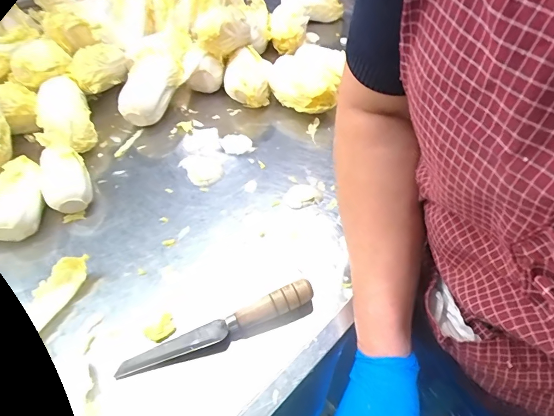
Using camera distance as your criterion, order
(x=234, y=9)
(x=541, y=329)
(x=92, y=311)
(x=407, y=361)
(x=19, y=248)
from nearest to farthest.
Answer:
1. (x=541, y=329)
2. (x=407, y=361)
3. (x=92, y=311)
4. (x=19, y=248)
5. (x=234, y=9)

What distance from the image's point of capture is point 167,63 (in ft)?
2.14

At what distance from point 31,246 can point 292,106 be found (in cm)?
41.6

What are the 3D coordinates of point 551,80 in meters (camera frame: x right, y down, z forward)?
(0.108, -0.050, 0.139)

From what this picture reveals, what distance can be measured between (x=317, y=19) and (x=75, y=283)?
0.73 meters

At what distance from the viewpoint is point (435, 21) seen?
0.18m

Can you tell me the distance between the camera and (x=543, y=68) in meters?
0.14

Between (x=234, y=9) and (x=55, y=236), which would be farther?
(x=234, y=9)

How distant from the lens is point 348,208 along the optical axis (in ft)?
1.09

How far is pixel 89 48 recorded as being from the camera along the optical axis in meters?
0.61

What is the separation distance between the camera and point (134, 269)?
444mm

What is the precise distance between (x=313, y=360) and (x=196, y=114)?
45.6cm

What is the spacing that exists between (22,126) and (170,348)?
0.43m

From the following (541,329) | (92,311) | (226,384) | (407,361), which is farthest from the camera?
(92,311)

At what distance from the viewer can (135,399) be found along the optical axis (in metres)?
0.34

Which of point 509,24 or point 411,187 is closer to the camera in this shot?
point 509,24

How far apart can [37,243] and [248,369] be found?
0.30 m

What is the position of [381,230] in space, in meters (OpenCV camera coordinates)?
(0.092, 0.020, 0.320)

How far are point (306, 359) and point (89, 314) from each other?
9.24 inches

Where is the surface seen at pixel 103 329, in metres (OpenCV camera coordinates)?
(-0.177, 0.125, 0.392)

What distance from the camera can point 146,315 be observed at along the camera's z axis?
40.3cm

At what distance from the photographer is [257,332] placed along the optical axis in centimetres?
38.1

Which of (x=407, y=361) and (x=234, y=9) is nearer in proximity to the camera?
(x=407, y=361)
